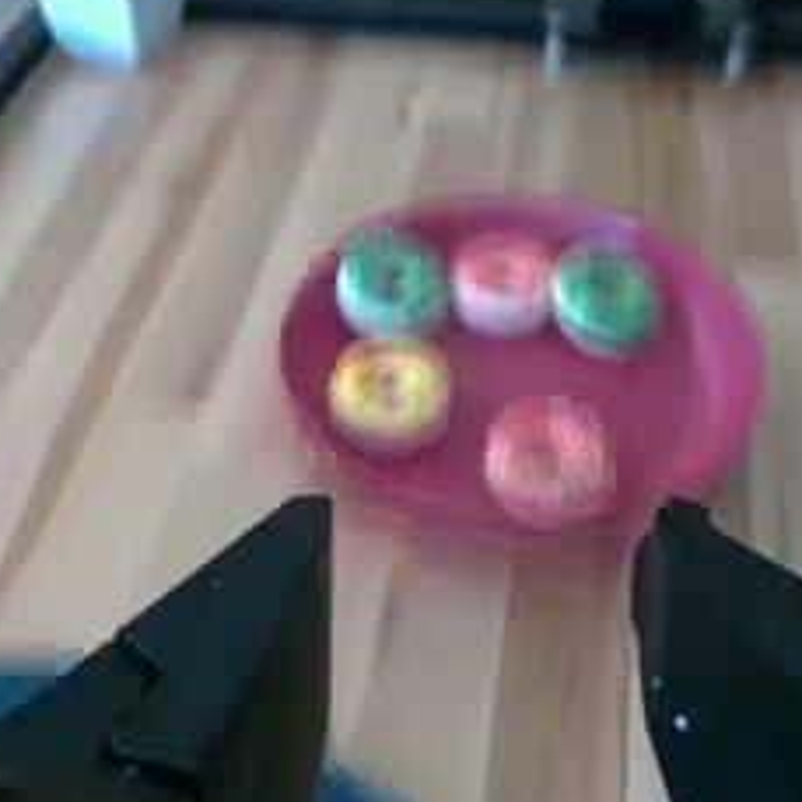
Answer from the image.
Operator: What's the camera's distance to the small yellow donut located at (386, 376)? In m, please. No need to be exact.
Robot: 0.51 m or so.
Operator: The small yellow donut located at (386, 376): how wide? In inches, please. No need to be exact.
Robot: About 2 in across.
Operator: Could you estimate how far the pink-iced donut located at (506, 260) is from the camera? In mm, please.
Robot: About 566 mm from the camera.
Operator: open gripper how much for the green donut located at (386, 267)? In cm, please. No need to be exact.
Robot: Just about 5 cm.
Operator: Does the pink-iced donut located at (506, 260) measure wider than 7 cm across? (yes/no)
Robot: no
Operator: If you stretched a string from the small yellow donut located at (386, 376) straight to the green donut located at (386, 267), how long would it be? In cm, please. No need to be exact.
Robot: I'd say 7 cm.
